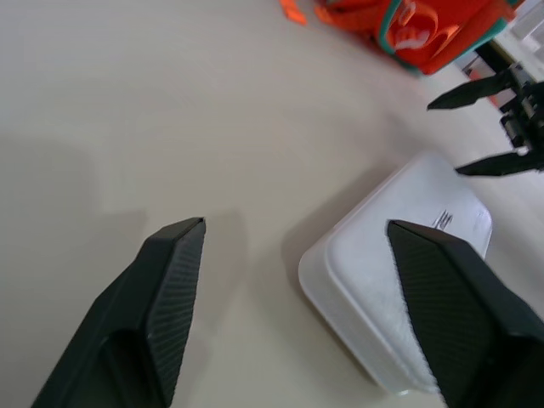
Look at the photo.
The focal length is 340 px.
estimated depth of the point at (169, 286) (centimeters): 6.8
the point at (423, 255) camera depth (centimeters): 8.1
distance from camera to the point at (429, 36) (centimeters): 39.9
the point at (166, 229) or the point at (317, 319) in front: point at (166, 229)
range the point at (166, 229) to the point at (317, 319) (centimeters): 9.4
